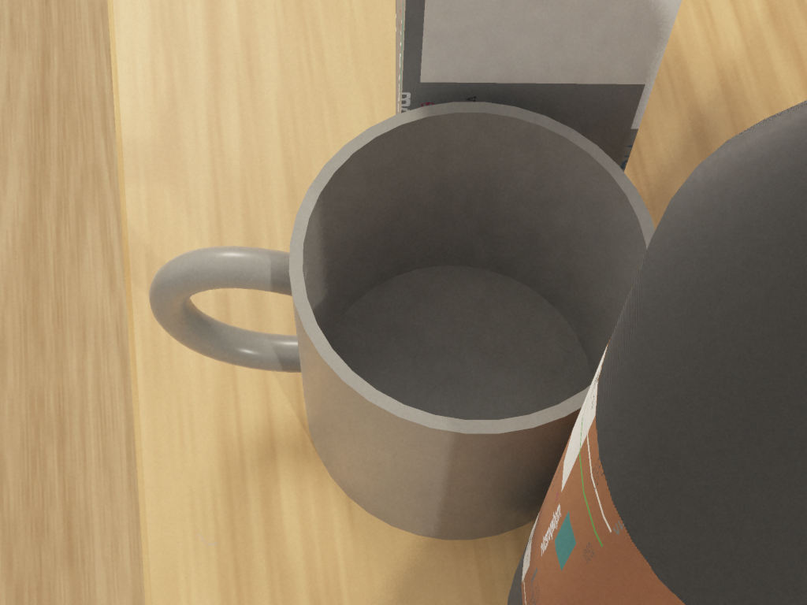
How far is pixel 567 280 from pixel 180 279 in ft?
0.356

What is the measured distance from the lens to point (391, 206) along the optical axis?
34.0 centimetres

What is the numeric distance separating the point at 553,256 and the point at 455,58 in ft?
0.238

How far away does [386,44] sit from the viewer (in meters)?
0.418

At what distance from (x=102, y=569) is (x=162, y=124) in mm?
640

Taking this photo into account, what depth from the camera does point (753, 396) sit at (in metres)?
0.153

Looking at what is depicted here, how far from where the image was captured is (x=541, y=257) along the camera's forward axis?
0.359 metres

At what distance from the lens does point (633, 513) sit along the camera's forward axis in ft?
0.629

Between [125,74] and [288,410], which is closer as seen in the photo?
[288,410]

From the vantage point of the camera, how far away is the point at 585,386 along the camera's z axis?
1.197ft

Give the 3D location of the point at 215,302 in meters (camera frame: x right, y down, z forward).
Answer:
(-0.054, 0.000, 0.378)

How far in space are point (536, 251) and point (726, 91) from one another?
10.0 centimetres

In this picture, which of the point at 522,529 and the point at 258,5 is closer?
the point at 522,529

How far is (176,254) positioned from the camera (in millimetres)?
384

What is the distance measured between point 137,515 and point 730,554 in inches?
34.12

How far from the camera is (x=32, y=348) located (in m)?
1.047

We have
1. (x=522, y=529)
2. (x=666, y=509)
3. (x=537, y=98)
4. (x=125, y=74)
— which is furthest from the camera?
(x=125, y=74)

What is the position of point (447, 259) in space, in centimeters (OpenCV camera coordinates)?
(1.2, -1.2, 37.6)

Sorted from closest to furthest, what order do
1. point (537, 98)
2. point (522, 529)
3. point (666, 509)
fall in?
point (666, 509) < point (537, 98) < point (522, 529)

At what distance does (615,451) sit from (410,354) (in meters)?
0.178

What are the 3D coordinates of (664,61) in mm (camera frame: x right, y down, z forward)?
(83, -76, 418)

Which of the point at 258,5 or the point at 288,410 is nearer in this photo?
the point at 288,410

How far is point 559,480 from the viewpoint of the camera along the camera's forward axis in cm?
24.8
